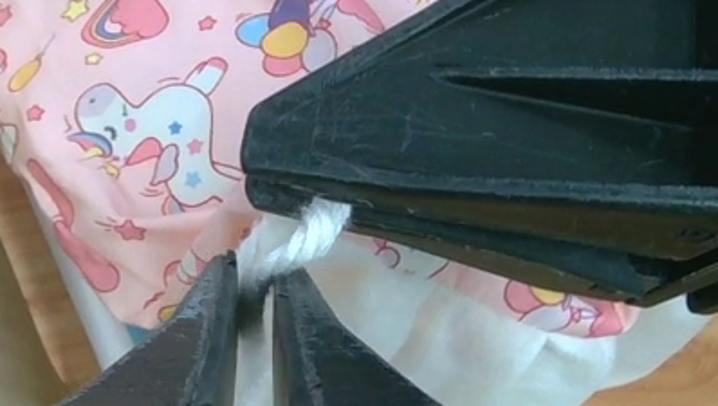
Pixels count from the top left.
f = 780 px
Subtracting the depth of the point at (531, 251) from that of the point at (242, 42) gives 10.5 cm.
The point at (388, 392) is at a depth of 8.7 cm.
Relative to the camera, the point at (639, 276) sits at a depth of 14.9 cm.
